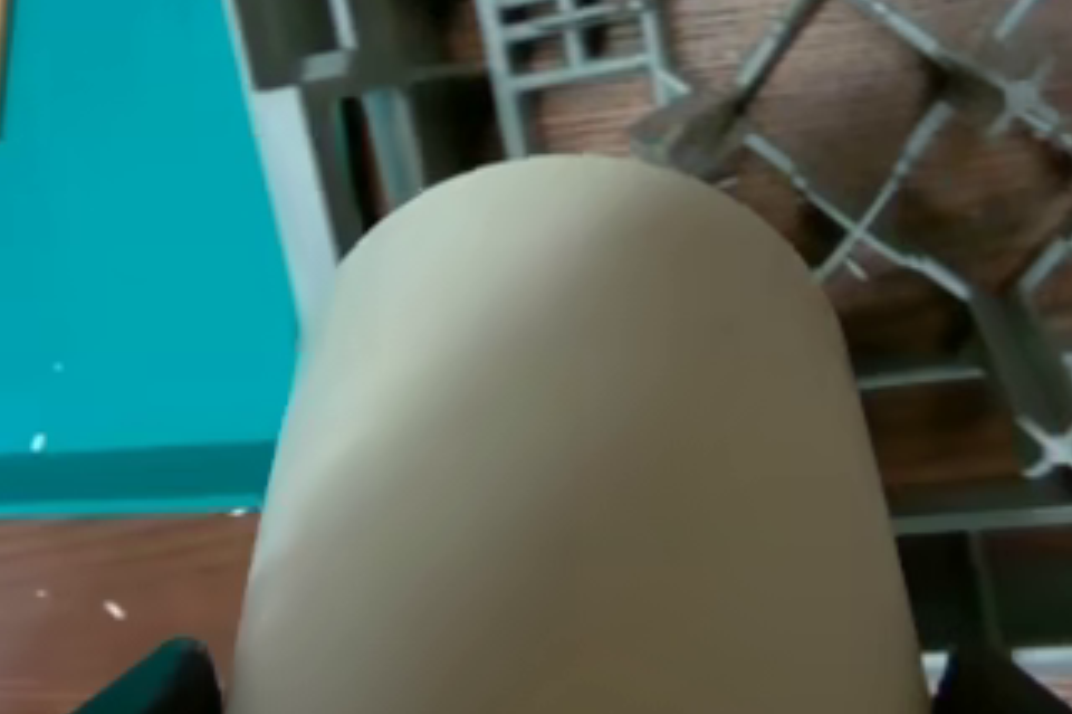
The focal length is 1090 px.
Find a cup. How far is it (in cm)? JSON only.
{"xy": [584, 434], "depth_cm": 8.5}
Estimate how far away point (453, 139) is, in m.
0.235
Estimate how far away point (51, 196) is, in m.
0.300
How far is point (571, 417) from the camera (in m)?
0.086
